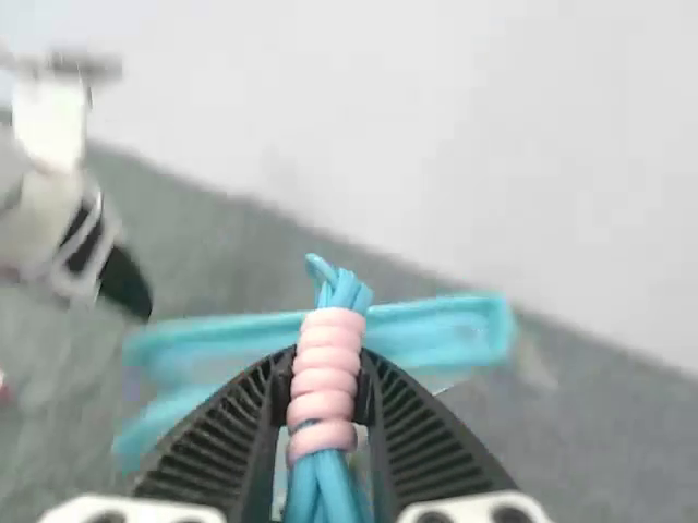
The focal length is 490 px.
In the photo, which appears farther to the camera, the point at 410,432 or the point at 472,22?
the point at 472,22

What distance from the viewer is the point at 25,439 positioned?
12.15 inches

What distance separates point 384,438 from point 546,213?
484 millimetres

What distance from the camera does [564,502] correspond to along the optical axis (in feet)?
1.31

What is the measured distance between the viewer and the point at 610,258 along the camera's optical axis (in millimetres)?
543

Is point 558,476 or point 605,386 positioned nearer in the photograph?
point 558,476

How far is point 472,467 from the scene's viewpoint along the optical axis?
0.08 metres

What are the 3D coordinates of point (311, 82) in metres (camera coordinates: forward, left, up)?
(0.503, 0.048, 0.184)

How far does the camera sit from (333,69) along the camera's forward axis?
0.49 m

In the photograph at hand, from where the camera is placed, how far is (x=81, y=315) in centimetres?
38.1

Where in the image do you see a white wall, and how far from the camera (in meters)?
(436,131), 0.498 meters

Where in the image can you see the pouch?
[425,328]

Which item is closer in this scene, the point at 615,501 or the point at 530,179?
the point at 615,501

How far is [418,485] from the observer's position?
0.08m

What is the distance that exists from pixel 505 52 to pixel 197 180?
36.0 cm

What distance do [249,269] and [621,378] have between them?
0.41 meters

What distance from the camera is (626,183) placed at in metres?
0.50

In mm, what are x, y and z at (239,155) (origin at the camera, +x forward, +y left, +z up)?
(580, 140, 126)

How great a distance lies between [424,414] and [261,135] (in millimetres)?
507
